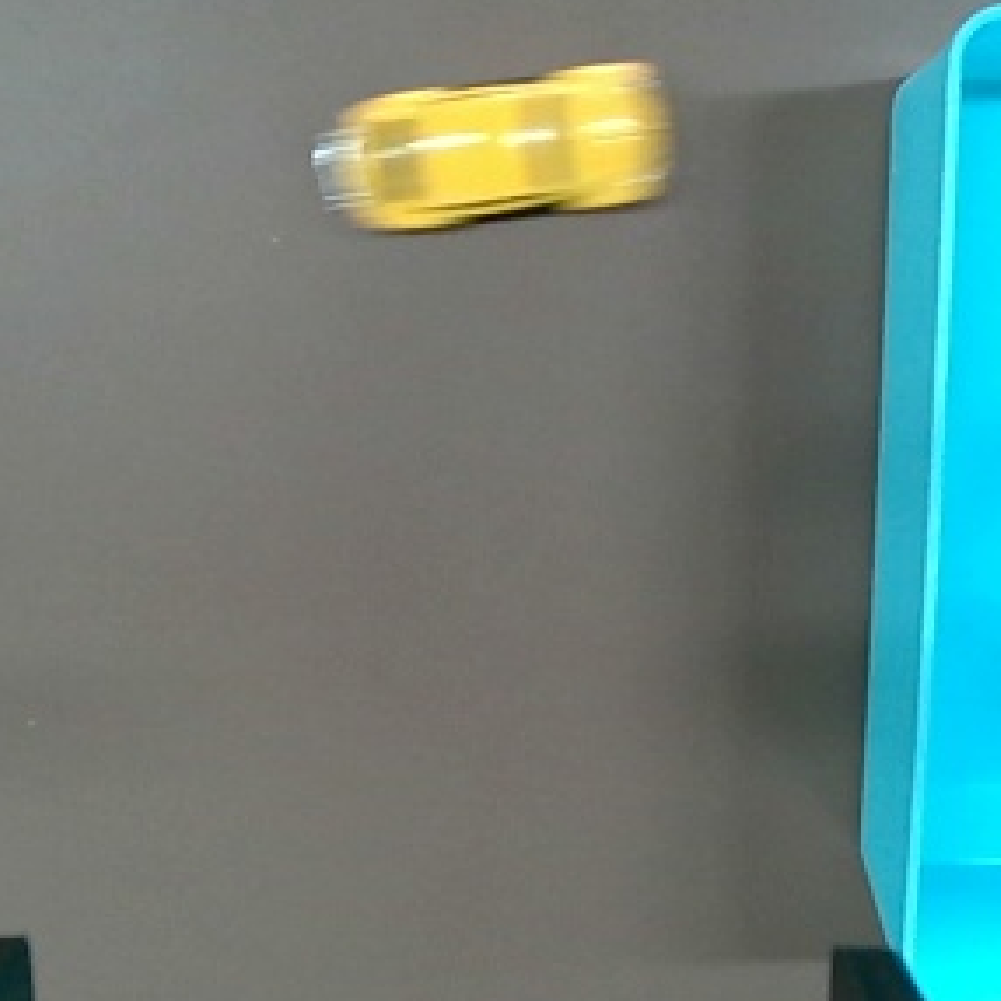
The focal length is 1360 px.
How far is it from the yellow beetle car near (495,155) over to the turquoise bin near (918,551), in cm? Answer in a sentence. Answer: The yellow beetle car near (495,155) and the turquoise bin near (918,551) are 19.8 cm apart.
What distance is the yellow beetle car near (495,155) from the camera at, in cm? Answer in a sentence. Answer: The picture puts the yellow beetle car near (495,155) at a depth of 47.7 cm.
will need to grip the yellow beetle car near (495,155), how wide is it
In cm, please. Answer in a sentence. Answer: The yellow beetle car near (495,155) has a width of 4.6 cm.
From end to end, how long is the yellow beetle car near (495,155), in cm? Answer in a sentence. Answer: From one end to the other, the yellow beetle car near (495,155) is roughly 12.7 cm.
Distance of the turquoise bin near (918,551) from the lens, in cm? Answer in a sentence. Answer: Relative to the camera, the turquoise bin near (918,551) sits at a depth of 42.5 cm.
